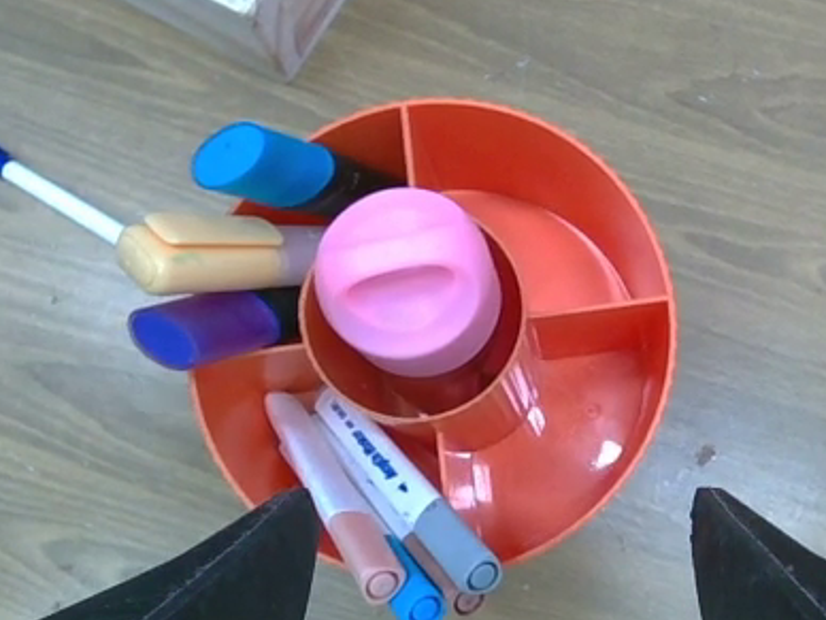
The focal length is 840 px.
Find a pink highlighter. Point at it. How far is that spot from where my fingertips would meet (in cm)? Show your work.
Where the fingertips would meet: at (499, 509), depth: about 14.9 cm
Pink highlighter: at (407, 282), depth: about 18.8 cm
Ahead = object depth - fingertip depth = 18.8 - 14.9 = 3.9 cm
Right of the fingertips: about -2.2 cm
Down from the fingertips: about -4.6 cm
Straight-line distance = sqrt(ahead^2 + right^2 + down^2) = sqrt(3.9^2 + (-2.2)^2 + (-4.6)^2) = 6.4 cm
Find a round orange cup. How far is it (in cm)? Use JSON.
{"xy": [531, 437], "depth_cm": 33.2}
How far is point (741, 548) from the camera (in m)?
0.114
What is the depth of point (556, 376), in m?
0.321
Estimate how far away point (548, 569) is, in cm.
33.4
